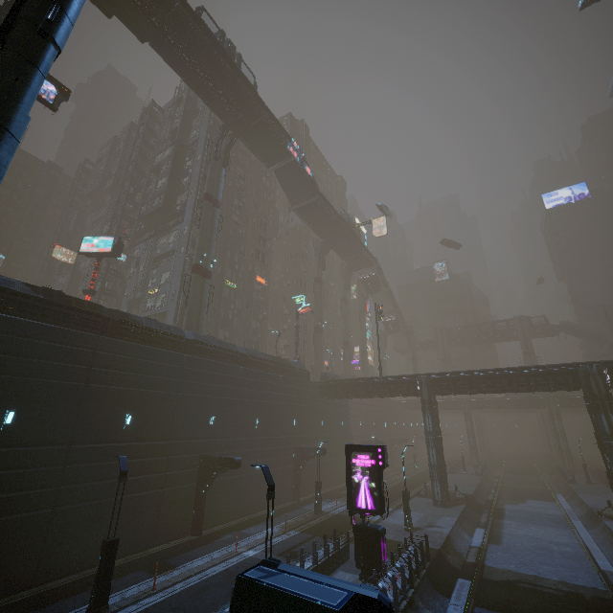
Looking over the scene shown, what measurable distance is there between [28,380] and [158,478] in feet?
31.5

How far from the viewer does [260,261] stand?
49.3m

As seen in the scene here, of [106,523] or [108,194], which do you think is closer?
[106,523]

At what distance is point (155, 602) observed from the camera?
12.9 metres

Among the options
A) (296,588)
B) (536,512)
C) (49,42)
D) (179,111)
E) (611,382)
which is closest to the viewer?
(296,588)

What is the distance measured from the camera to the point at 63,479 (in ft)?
51.3

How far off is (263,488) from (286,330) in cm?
3133

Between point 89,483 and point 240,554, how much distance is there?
9.41m

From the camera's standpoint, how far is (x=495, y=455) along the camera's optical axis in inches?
3142

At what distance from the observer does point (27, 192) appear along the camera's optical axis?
66.0 m

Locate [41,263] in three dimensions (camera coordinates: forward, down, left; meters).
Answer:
(60.47, -8.41, 52.25)

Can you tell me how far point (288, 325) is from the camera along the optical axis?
5691 centimetres

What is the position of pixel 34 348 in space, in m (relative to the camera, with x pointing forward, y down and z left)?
(15.55, 2.11, 13.78)

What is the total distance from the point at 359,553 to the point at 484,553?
11607 mm

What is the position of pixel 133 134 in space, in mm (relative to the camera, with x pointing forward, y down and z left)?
(55375, -31062, 31235)

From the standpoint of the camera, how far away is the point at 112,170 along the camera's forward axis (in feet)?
187

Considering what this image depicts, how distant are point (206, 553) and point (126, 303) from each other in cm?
3284

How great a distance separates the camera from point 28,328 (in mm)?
15477

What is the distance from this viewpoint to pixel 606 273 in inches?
2923

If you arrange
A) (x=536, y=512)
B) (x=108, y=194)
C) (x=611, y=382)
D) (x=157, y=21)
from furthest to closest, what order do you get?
(x=108, y=194), (x=536, y=512), (x=157, y=21), (x=611, y=382)

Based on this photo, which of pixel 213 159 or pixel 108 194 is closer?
pixel 213 159

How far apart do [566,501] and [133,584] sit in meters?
41.3

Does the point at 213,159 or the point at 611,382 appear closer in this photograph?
the point at 611,382
